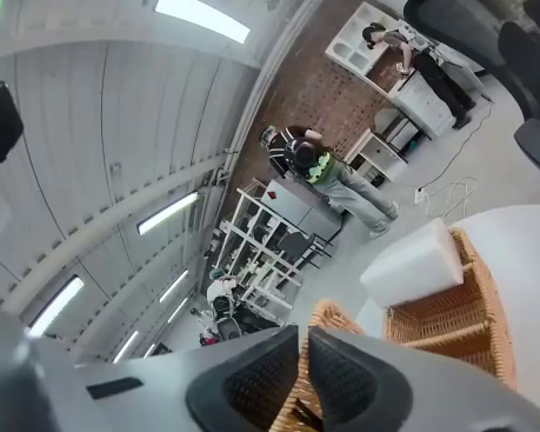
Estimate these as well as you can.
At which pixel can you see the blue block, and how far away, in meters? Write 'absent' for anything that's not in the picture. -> absent
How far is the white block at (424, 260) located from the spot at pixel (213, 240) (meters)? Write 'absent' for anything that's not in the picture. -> 4.98 m
